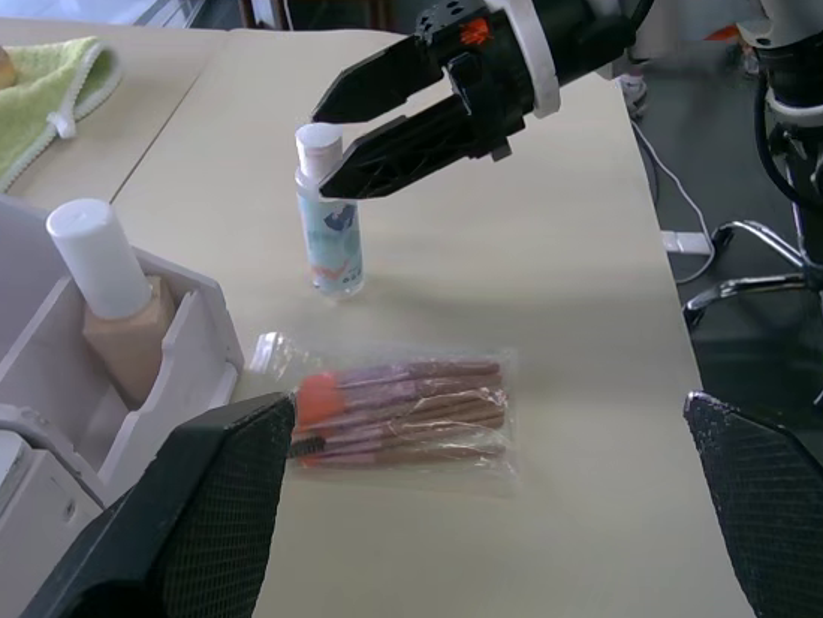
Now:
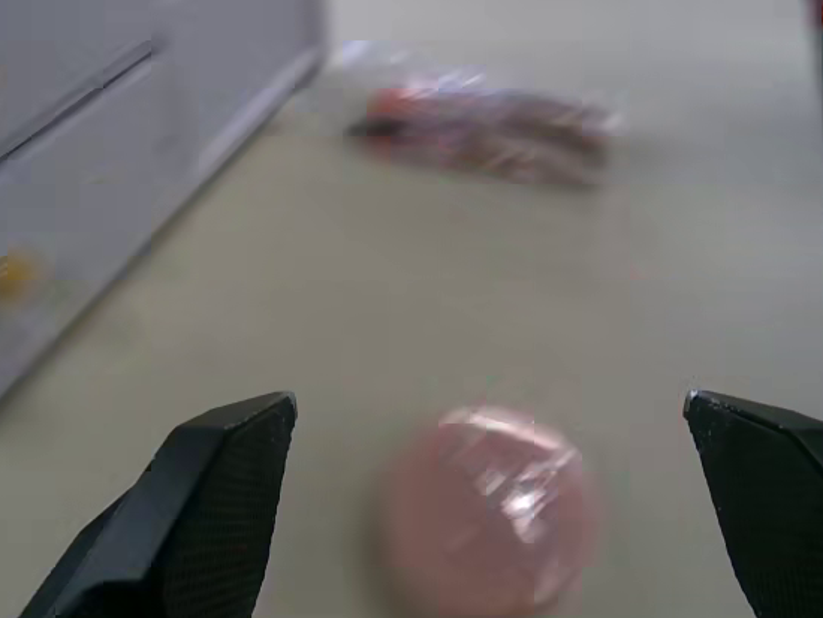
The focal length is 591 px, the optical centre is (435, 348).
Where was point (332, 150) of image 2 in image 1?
hidden
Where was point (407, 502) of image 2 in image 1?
out of view
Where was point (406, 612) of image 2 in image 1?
out of view
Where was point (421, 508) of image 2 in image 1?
out of view
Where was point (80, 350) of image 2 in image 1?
out of view
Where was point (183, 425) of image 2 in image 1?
on the gripper
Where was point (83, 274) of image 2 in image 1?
out of view
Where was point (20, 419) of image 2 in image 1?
out of view
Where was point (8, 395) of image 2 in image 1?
out of view
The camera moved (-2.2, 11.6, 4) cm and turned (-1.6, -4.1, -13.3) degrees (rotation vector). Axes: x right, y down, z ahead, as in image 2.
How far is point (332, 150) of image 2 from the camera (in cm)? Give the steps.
Same point in image 1: hidden, so can't triangulate
Depth by eye ≈ 25.0 cm
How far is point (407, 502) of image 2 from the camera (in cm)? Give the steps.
Same point in image 1: out of view, so can't triangulate
Depth by eye ≈ 15.3 cm
